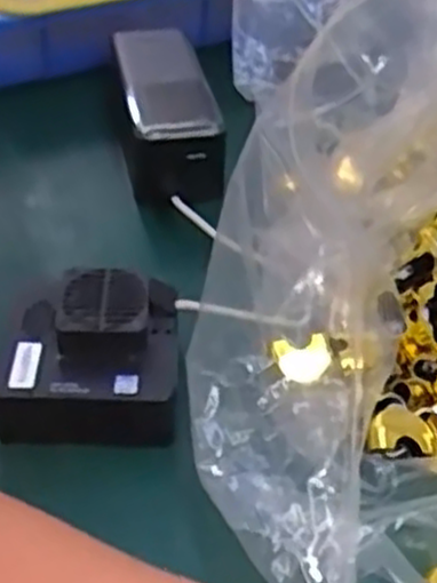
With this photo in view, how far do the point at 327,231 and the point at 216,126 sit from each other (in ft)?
0.43

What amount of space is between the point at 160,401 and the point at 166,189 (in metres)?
0.16

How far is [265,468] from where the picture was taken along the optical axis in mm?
336

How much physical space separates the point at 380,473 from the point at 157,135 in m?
0.23

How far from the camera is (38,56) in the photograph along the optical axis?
591mm

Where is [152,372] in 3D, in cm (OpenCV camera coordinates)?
(-2.9, 3.5, 37.6)

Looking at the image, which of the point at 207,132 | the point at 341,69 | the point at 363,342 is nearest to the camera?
the point at 363,342

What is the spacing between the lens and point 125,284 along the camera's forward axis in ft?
1.29

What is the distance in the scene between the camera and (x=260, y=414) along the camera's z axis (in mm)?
347

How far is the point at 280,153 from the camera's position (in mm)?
350

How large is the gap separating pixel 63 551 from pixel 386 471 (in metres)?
0.14

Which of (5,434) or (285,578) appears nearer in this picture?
(285,578)

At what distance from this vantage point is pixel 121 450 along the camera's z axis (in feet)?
1.28

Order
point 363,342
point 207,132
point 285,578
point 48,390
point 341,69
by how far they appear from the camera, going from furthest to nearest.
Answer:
point 341,69 → point 207,132 → point 363,342 → point 48,390 → point 285,578

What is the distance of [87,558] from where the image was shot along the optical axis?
0.918 feet

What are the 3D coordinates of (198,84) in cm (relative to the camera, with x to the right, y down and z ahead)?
(-1.2, -12.5, 50.8)

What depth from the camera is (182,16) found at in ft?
2.03

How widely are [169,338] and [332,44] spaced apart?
24.2 cm

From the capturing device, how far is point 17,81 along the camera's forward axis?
61.0 centimetres

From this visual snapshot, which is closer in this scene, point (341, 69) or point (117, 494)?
point (117, 494)

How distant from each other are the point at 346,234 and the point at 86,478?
0.16 m

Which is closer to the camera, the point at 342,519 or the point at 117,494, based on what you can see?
the point at 342,519

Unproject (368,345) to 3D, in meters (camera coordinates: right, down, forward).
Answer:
(0.074, 0.026, 0.428)
